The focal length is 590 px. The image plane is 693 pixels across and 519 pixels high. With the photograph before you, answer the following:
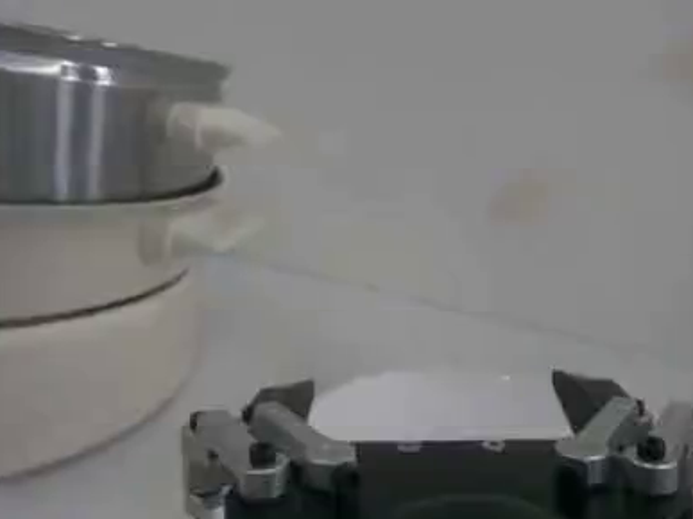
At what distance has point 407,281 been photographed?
2.211 feet

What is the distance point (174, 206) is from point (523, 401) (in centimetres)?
29.7

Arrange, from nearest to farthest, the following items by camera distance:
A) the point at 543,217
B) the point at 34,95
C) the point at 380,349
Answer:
the point at 34,95 → the point at 380,349 → the point at 543,217

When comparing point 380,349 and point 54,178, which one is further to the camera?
point 380,349

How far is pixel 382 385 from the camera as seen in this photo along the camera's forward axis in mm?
419

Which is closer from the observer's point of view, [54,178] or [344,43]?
[54,178]

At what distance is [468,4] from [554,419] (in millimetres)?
415

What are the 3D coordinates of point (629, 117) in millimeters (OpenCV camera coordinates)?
(296, -149, 578)

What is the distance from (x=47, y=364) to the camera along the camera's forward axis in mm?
300

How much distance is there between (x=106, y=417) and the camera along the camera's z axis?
340 mm

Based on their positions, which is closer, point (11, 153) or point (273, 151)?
point (11, 153)

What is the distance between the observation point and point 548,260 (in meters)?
0.634

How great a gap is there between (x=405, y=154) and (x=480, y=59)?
12.7cm

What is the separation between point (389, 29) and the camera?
610 mm

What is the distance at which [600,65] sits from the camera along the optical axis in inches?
22.48

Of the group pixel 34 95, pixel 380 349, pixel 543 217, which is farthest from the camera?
pixel 543 217

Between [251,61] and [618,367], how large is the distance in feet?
1.696

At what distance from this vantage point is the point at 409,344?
1.839 ft

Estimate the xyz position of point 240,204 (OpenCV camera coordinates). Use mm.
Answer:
(-120, -63, 692)

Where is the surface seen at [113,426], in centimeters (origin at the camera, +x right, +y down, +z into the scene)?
(-13.2, 9.5, 34.9)

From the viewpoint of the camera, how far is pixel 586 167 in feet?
1.968

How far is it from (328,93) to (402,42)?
9.8 centimetres

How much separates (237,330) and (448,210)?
0.264 metres
